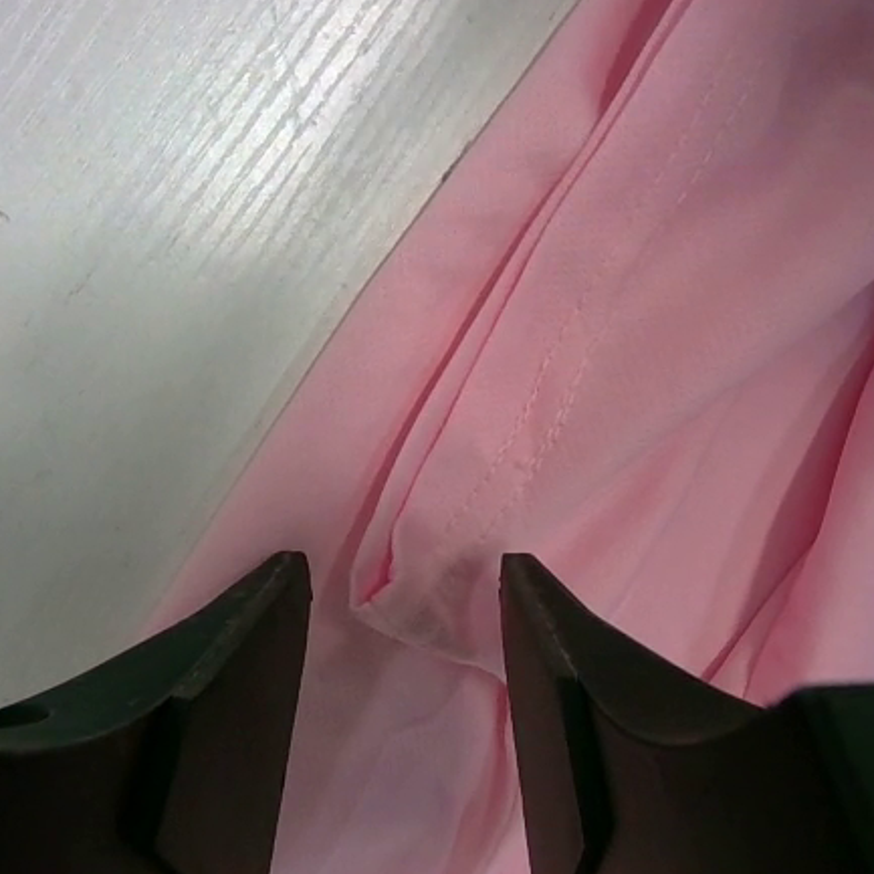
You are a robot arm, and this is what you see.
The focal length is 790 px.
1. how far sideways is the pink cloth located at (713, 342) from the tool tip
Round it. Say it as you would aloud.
right six centimetres
